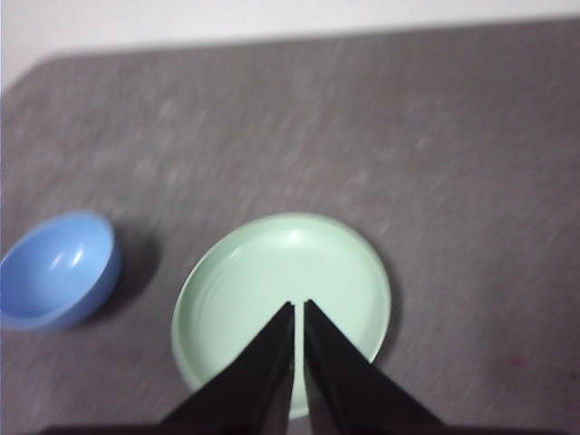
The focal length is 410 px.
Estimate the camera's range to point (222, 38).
0.776 metres
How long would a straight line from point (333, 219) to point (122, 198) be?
0.293 metres
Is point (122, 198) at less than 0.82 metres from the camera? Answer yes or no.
yes
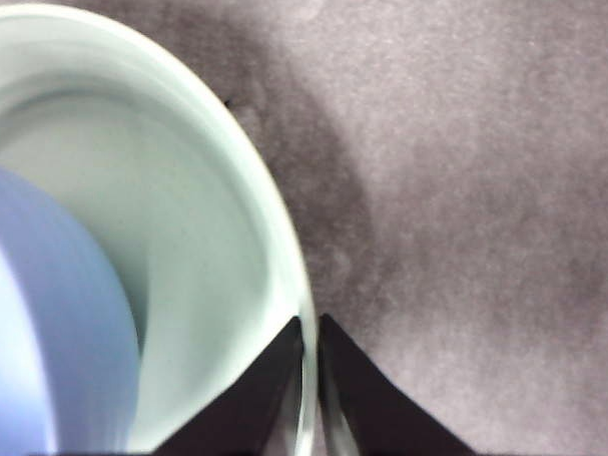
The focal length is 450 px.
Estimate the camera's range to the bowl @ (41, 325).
0.103 metres
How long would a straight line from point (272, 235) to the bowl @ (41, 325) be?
0.063 metres
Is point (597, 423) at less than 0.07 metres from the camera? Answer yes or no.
no
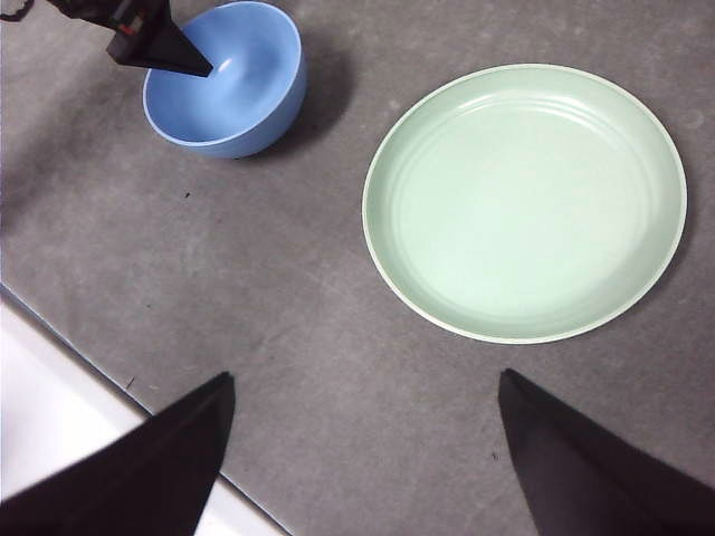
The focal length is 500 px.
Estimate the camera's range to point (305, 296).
0.368 metres
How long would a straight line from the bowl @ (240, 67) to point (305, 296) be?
0.215 metres
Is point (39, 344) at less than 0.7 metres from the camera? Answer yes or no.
yes
